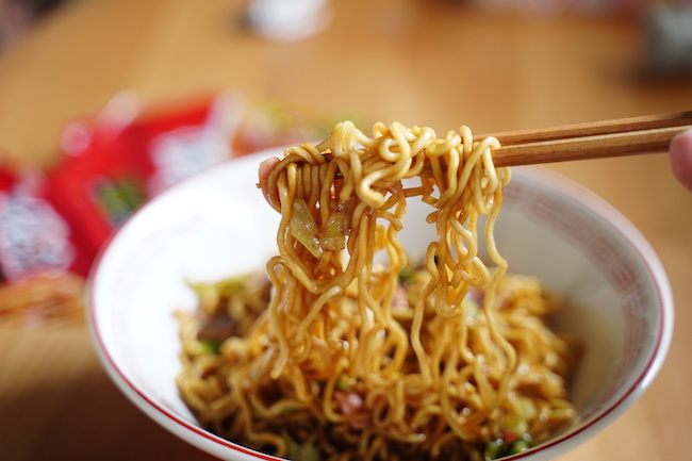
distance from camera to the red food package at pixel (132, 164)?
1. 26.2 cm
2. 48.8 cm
2

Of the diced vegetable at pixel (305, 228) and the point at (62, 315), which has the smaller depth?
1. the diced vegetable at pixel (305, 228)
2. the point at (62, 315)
1

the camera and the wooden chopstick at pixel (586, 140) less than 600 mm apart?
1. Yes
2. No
1

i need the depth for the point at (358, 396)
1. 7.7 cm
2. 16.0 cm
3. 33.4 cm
3

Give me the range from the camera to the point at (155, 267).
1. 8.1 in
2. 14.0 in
2

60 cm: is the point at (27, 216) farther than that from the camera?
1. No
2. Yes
1

